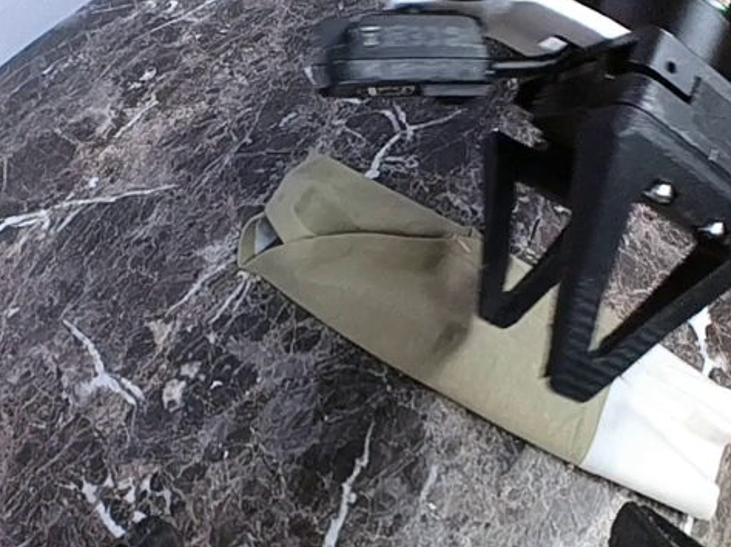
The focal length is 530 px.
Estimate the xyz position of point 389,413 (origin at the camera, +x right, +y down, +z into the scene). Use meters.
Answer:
(0.011, 0.066, 0.243)

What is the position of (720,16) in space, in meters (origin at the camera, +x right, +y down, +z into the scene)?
(0.120, -0.088, 0.137)

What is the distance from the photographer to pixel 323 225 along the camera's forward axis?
0.873 feet

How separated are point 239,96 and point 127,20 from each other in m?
0.178

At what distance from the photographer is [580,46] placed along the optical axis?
5.79 inches

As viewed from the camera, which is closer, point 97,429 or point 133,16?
point 97,429

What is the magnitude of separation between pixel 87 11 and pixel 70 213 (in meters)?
0.267

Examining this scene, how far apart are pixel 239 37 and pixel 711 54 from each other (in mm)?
353

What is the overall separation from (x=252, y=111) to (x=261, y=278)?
5.22 inches

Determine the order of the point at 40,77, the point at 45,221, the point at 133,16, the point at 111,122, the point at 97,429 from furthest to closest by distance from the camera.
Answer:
1. the point at 133,16
2. the point at 40,77
3. the point at 111,122
4. the point at 45,221
5. the point at 97,429

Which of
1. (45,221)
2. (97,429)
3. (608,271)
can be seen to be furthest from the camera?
(45,221)

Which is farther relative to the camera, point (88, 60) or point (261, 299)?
point (88, 60)

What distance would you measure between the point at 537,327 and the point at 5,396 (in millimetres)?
287

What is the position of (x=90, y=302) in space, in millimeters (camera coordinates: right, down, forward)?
(-155, 17, 270)

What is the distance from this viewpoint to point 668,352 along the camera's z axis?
0.249 m

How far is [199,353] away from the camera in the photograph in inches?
10.13

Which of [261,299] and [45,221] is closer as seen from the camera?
[261,299]

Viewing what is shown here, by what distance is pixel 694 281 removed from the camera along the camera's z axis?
137 millimetres

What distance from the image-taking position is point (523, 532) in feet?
0.698

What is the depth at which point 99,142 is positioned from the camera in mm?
333

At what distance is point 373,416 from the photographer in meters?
0.242

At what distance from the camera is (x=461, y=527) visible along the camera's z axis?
0.215m

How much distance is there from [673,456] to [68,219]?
371 millimetres
